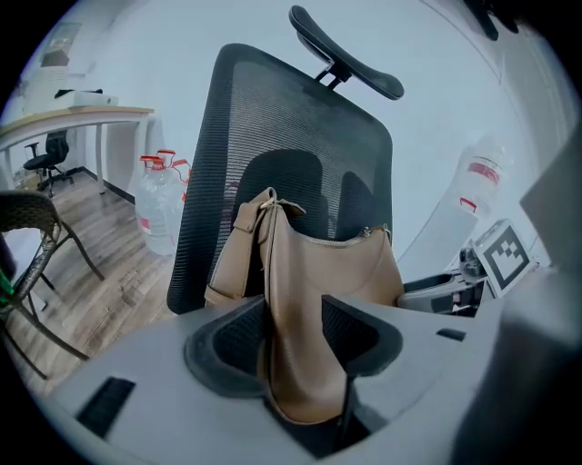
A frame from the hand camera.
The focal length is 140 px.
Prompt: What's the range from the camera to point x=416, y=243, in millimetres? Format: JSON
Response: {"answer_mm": 686}

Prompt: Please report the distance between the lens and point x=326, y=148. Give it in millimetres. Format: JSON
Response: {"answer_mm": 229}

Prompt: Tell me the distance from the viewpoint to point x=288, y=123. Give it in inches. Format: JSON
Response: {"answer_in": 7.7}

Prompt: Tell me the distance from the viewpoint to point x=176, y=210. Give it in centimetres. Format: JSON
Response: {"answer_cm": 40.6}

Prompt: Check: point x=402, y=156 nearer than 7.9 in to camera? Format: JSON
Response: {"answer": false}

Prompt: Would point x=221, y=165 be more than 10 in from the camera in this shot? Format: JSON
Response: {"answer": false}

